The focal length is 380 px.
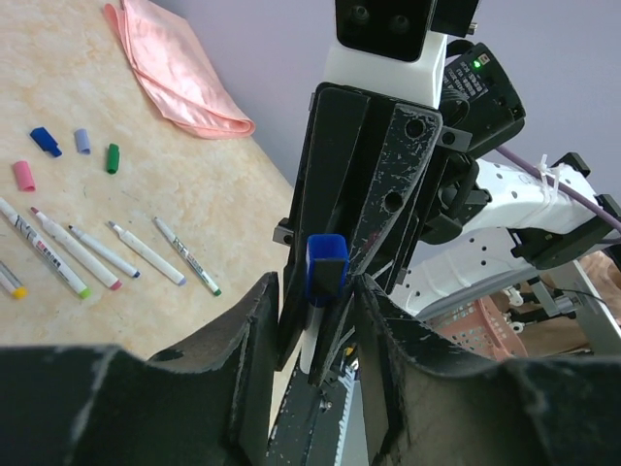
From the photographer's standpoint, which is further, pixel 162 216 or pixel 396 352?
pixel 162 216

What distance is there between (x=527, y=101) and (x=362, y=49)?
65.6 cm

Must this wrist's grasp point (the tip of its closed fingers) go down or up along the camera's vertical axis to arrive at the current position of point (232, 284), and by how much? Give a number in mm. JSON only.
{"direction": "down", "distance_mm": 55}

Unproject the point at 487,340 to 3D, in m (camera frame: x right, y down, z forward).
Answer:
(0.416, 0.258, 0.911)

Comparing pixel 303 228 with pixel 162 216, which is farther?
pixel 162 216

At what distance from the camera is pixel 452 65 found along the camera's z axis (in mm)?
233

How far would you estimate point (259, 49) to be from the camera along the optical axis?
0.777 m

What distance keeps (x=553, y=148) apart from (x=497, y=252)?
35.6 centimetres

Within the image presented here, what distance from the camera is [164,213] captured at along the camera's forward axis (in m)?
0.507

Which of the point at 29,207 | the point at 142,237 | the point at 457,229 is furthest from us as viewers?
the point at 142,237

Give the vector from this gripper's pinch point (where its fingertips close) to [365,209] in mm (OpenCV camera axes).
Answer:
(20, -30, 13)

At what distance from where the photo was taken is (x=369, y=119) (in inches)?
6.68

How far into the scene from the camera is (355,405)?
2.067ft

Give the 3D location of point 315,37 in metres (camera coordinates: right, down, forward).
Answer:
(0.001, -0.386, 0.743)

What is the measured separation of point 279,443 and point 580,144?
743mm

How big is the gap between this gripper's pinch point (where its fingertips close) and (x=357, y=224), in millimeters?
31

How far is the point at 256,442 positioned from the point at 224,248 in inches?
19.99

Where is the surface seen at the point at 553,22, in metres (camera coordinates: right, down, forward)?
(0.403, -0.357, 0.635)

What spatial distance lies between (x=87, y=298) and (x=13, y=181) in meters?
0.137

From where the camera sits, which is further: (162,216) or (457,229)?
(162,216)

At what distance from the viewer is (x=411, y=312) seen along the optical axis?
59.0 cm

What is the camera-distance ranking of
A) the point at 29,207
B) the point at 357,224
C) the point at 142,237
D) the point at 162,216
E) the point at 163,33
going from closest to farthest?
the point at 357,224, the point at 29,207, the point at 142,237, the point at 162,216, the point at 163,33

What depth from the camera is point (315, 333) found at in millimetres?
147

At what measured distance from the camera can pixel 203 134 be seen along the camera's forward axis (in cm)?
65.8

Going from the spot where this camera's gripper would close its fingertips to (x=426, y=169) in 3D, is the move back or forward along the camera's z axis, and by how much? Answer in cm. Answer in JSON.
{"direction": "forward", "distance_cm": 3.2}

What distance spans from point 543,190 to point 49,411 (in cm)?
42.6

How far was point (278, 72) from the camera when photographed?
2.589 ft
